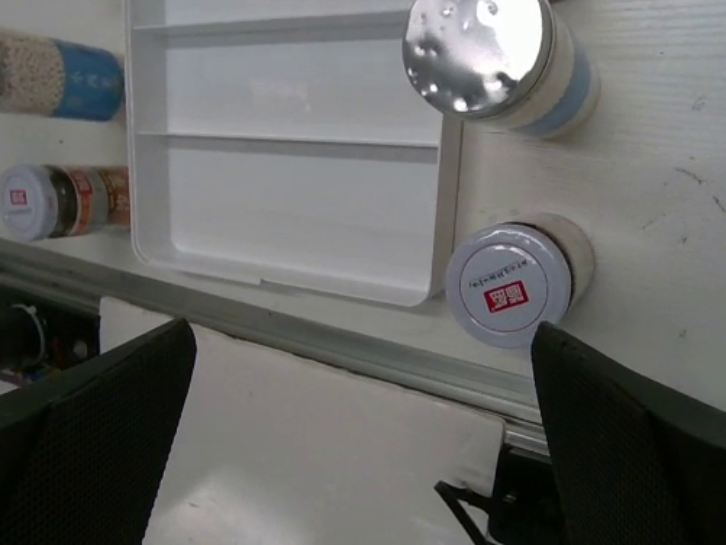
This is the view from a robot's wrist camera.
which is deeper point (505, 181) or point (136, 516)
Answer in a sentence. Checking point (505, 181) against point (136, 516), the farther from the camera turns out to be point (505, 181).
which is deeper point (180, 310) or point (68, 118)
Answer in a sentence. Checking point (180, 310) against point (68, 118), the farther from the camera turns out to be point (180, 310).
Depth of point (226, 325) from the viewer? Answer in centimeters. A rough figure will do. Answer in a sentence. The camera sees point (226, 325) at a depth of 50 cm.
